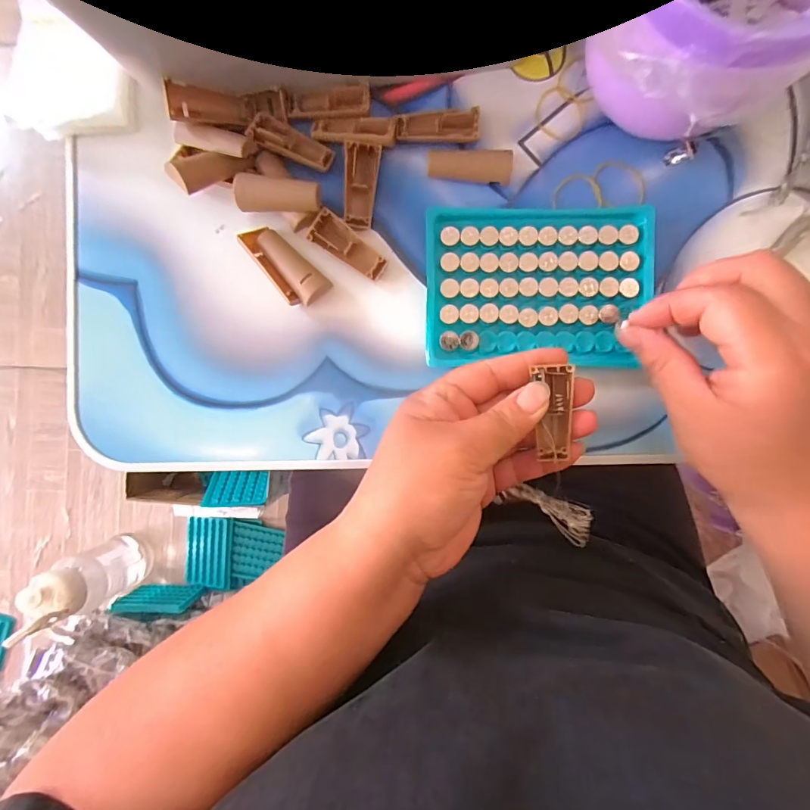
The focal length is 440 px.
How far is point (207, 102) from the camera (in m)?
0.249
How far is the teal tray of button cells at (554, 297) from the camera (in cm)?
25.9
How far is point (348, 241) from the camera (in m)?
0.260
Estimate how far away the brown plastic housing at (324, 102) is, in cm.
26.4
